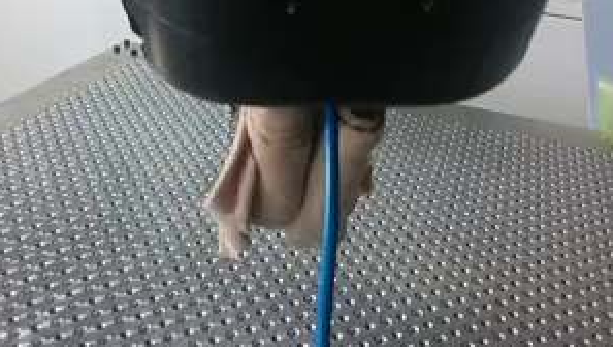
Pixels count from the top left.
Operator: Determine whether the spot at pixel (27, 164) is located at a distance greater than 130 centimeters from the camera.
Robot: No.
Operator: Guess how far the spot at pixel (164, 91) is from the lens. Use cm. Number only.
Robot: 81.4
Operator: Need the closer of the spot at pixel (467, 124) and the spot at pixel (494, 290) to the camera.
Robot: spot at pixel (494, 290)
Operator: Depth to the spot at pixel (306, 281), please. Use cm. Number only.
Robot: 50.8
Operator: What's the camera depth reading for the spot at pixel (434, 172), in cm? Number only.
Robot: 69.0
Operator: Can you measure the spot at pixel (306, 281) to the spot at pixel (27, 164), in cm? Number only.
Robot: 32.4
